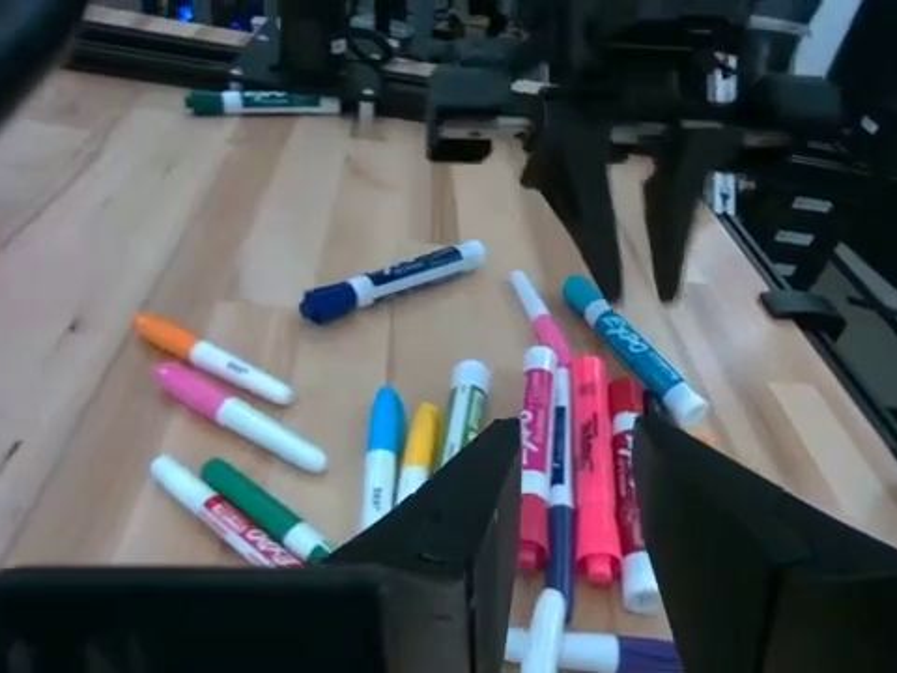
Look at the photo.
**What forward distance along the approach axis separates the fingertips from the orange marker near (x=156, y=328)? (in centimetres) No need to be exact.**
17 centimetres or so.

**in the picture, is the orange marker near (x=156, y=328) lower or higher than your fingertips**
The orange marker near (x=156, y=328) is higher in the picture.

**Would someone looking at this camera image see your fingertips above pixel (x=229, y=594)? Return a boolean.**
True.

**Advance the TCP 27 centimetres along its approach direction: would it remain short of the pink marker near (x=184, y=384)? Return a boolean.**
False

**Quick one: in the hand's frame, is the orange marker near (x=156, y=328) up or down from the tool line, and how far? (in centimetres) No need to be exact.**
You'd move 3 centimetres down.

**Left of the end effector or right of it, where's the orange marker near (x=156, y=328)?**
Left, I think.

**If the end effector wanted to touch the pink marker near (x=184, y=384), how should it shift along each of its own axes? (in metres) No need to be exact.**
It's 0.16 metres to the left, 0.05 metres down and 0.14 metres forward in the gripper's frame.

